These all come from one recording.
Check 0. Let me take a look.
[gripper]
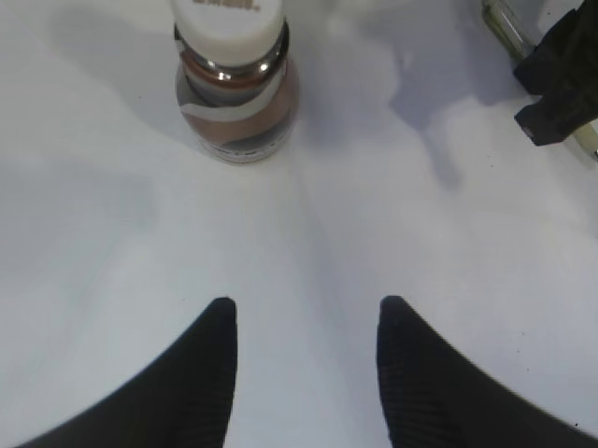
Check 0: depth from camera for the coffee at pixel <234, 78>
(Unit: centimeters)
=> about 15.4 cm
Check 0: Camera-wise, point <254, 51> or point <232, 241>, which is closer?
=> point <254, 51>
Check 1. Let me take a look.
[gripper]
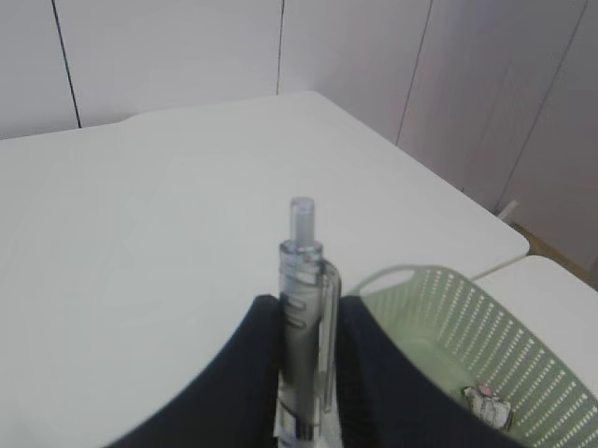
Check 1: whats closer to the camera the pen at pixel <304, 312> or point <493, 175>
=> the pen at pixel <304, 312>
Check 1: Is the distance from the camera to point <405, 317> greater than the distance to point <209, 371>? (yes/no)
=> yes
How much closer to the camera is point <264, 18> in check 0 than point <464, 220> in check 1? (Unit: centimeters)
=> 55.6 cm
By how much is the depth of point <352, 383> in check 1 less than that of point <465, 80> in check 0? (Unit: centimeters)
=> 21.9 cm
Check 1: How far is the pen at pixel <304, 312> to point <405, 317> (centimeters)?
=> about 40.7 cm
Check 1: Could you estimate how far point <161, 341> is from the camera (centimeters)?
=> about 47.0 cm
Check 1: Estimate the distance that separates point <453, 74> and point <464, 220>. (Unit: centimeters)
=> about 64.2 cm
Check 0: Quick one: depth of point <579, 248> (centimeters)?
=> about 30.9 cm
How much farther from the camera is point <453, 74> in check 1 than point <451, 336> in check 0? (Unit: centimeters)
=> 89.4 cm
